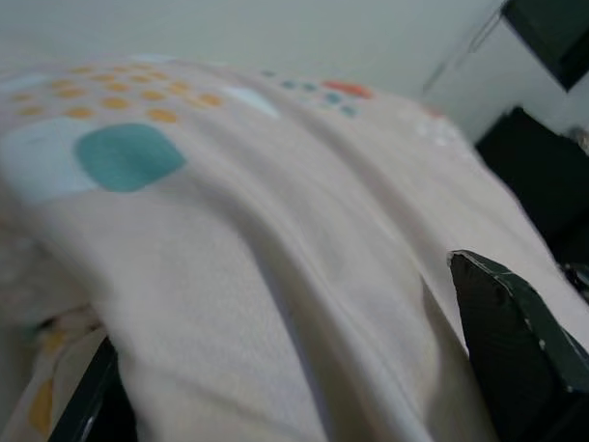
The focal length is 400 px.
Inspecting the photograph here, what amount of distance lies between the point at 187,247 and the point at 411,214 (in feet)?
0.285

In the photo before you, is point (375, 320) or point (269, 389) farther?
point (375, 320)

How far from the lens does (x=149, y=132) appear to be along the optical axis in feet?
0.347

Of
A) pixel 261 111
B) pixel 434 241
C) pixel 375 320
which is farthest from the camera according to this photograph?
pixel 261 111

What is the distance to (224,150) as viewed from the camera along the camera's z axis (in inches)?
4.36

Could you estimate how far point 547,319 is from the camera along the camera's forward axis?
7.3cm

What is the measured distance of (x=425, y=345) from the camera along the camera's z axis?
9.0 cm

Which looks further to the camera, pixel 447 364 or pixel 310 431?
pixel 447 364

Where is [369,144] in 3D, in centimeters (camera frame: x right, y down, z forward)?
(3.4, -3.4, 17.8)

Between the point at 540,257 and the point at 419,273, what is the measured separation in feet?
0.270

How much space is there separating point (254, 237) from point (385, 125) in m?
0.144

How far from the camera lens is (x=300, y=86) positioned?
22.8 cm

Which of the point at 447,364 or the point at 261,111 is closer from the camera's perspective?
the point at 447,364

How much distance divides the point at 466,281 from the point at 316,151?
7.9 cm

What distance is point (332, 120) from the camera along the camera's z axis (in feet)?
0.593

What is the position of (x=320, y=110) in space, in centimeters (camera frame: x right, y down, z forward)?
(1.2, -5.0, 18.0)

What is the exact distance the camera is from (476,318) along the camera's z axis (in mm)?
88

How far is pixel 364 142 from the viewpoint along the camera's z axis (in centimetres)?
17.8

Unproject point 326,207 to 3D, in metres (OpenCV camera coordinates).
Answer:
(0.009, -0.004, 0.109)

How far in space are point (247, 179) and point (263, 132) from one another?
49 millimetres

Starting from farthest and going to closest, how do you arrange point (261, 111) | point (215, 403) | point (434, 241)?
point (261, 111) > point (434, 241) > point (215, 403)

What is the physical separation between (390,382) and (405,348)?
0.69 inches

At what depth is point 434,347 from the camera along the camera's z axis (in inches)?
3.57
